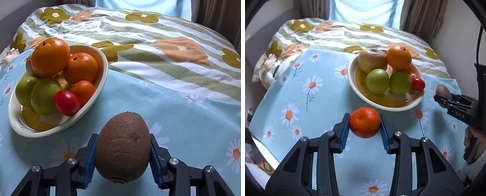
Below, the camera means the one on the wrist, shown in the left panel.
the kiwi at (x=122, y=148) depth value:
3.3 in
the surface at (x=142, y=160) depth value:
3.3 in
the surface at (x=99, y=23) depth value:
31.4 in
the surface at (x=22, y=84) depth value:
6.0 in
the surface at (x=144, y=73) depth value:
18.5 in
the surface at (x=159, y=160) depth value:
3.0 in
